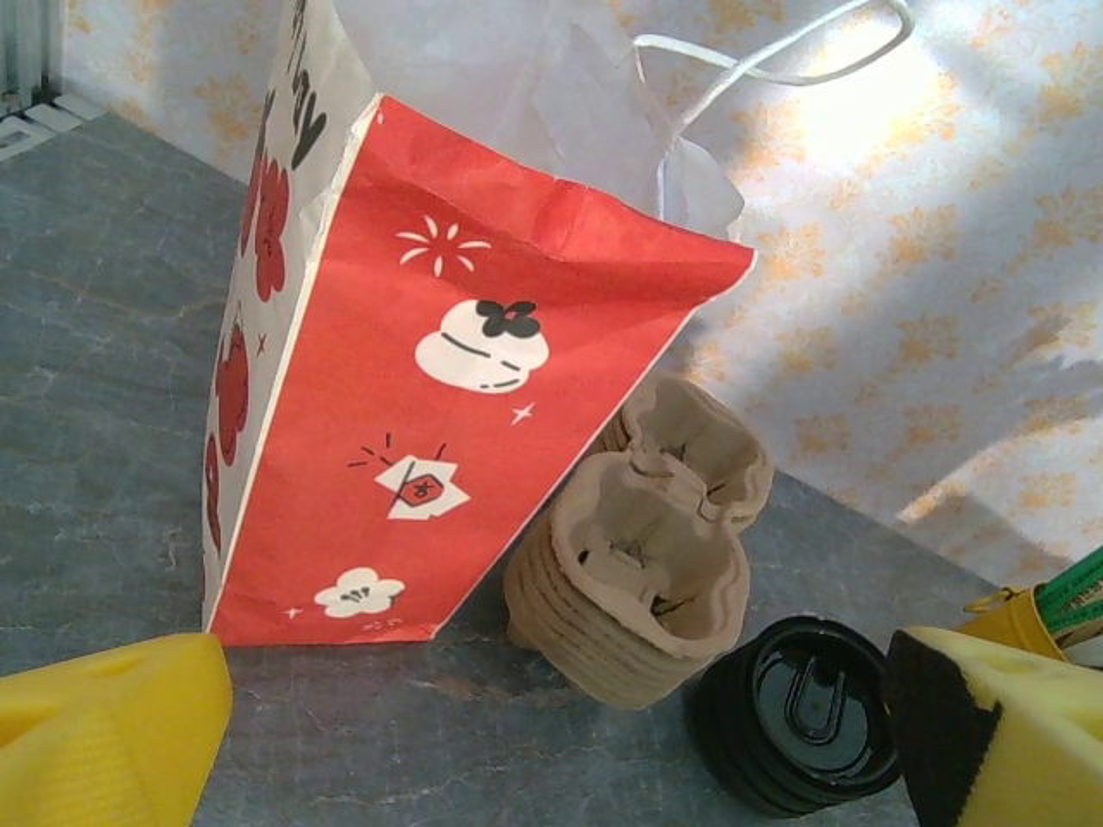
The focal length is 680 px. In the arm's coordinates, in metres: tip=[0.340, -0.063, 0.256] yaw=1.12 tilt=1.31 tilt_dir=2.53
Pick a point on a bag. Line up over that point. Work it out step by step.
Bag: at (433, 397)
Spot straight below the gripper: below the picture
Offset right in the picture ≈ -0.007 m
Offset up in the picture ≈ 0.115 m
Picture right, in the arm's axes = (cos(yaw), sin(yaw)) = (cos(1.12), sin(1.12)) = (0.436, 0.900)
Picture up, in the arm's axes = (-sin(yaw), cos(yaw)) = (-0.900, 0.436)
Move = offset right × picture right + offset up × picture up = -0.007 × (0.436, 0.900) + 0.115 × (-0.900, 0.436) = (-0.107, 0.044) m
New position = tip + move = (0.340, -0.063) + (-0.107, 0.044) = (0.233, -0.019) m
Length of the move = √((-0.107)² + 0.044²) = 0.116 m
Lined up to begin with (within 0.02 m)? 0.116 ≥ 0.02, so no
